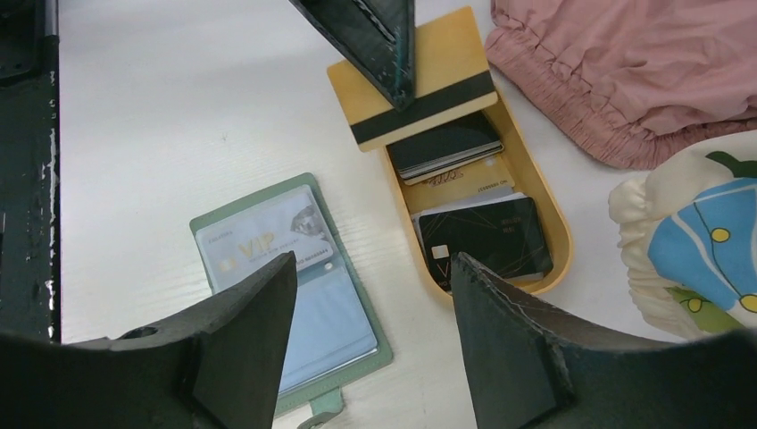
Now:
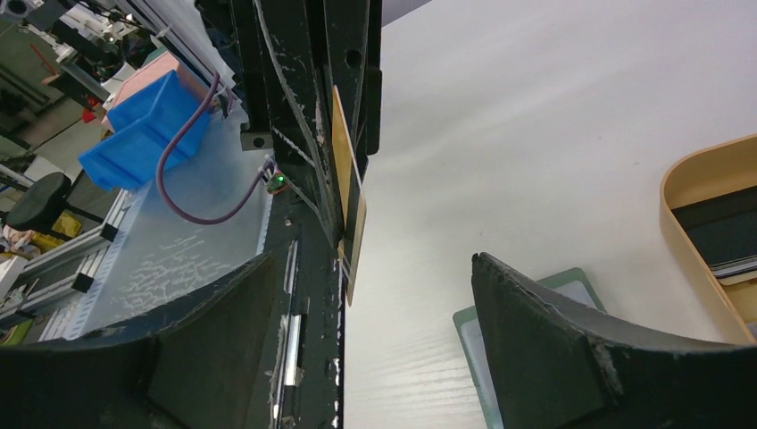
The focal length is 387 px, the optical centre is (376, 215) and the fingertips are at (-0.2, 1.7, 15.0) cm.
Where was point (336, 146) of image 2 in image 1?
out of view
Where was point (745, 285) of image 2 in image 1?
[420, 185]
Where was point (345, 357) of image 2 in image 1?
[62, 277]
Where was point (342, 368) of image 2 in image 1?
[58, 290]
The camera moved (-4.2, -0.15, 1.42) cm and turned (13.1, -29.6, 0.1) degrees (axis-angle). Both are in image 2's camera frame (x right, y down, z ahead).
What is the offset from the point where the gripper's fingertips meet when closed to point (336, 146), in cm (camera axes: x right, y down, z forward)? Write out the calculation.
Match in image 1: out of view, so can't triangulate
Depth by eye ≈ 16.1 cm
Right of the camera = (x - centre x) · depth / focal length = (336 - 376) · 16.1 / 387 = -1.7 cm
Down from the camera = (y - centre y) · depth / focal length = (146 - 215) · 16.1 / 387 = -2.9 cm
From the fingertips = (right, down, depth) - fingertips = (-1.7, -2.9, 16.1) - (-0.2, 1.7, 15.0) = (-1.5, -4.6, 1.1) cm
Would closing now pinch that exact spot? no
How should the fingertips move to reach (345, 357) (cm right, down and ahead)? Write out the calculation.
Match in image 1: (62, 277)
Lens distortion: too large to triangulate
Depth by eye ≈ 34.4 cm
Right of the camera = (x - centre x) · depth / focal length = (345 - 376) · 34.4 / 387 = -2.8 cm
Down from the camera = (y - centre y) · depth / focal length = (357 - 215) · 34.4 / 387 = 12.6 cm
From the fingertips = (right, down, depth) - fingertips = (-2.8, 12.6, 34.4) - (-0.2, 1.7, 15.0) = (-2.6, 10.9, 19.4) cm
Would closing now pinch that exact spot? no
